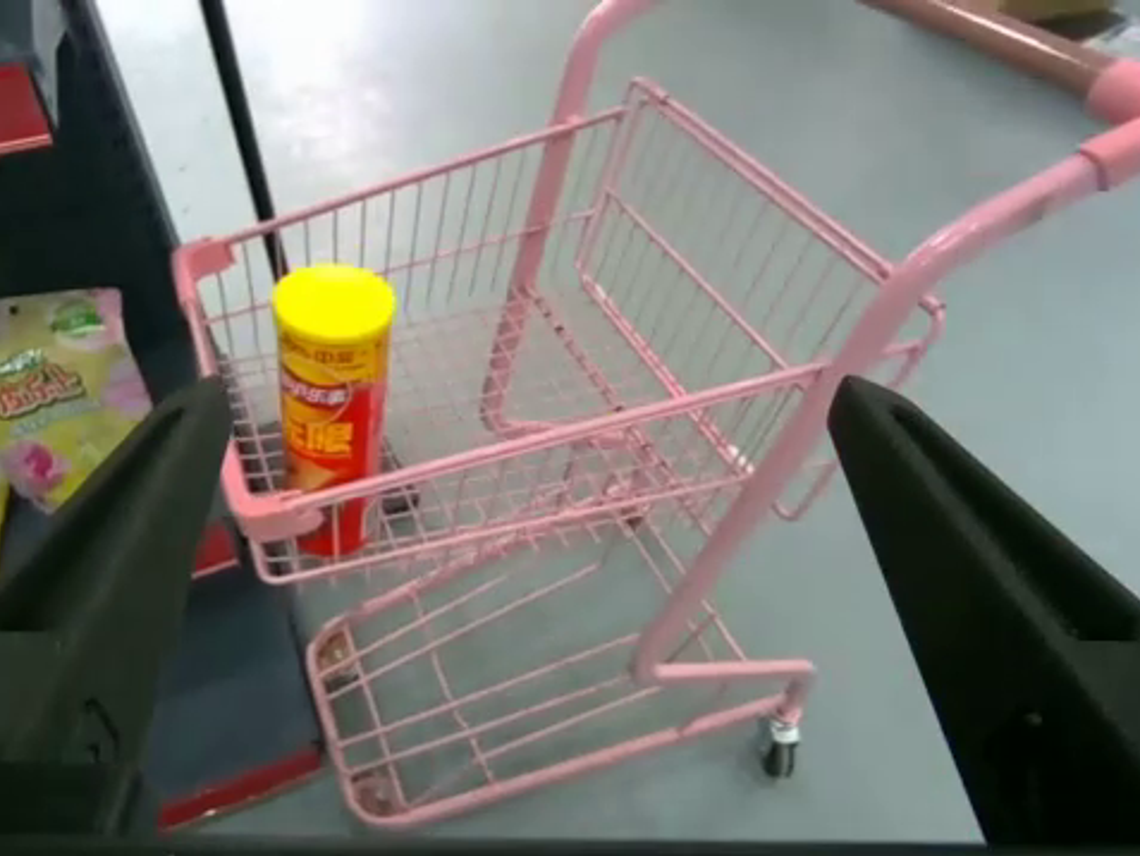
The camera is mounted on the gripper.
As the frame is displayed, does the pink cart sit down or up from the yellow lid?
down

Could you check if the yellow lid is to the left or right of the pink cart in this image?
left

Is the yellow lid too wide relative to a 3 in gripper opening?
no

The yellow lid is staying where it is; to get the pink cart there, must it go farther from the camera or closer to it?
closer

